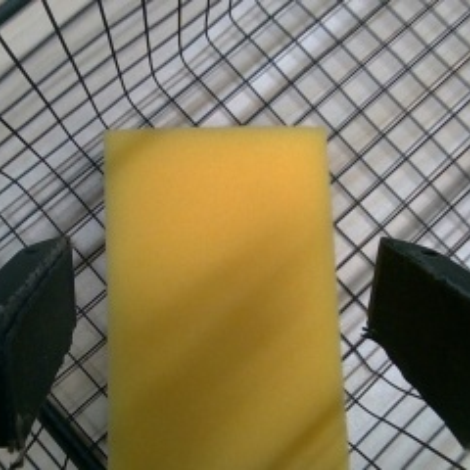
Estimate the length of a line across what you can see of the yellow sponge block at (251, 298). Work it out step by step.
True size: about 6.6 cm
Opposite edges: (109, 300), (334, 298)
Size in the image = sqrt((334 - 109)^2 + (300 - 298)^2) = 225 px
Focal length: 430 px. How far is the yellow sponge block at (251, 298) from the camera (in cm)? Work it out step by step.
Depth = focal length * true size / size in the image = 430 * 6.6 / 225 = 12.6 cm
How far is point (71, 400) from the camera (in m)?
0.151
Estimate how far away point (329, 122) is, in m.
0.165
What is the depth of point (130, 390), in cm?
11.9
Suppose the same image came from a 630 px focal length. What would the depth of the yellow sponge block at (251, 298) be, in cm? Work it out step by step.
Depth = focal length * true size / size in the image = 630 * 6.6 / 225 = 18.5 cm
